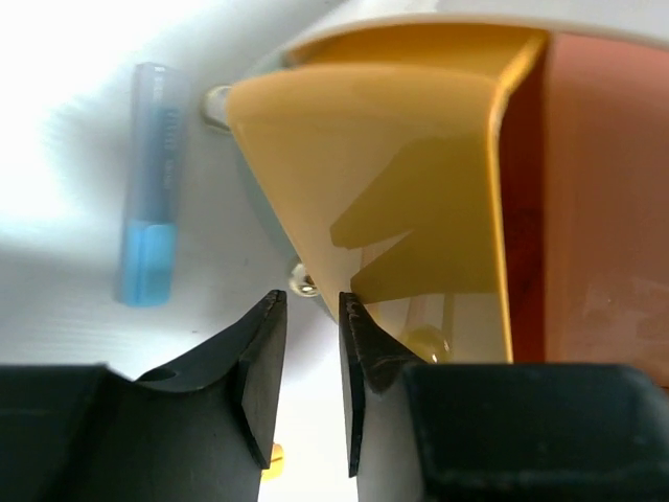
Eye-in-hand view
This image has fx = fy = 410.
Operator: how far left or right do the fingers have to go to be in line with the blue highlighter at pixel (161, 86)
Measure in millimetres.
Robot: left 73
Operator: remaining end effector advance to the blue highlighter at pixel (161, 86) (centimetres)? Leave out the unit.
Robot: 9.9
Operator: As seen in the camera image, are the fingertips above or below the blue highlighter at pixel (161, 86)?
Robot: below
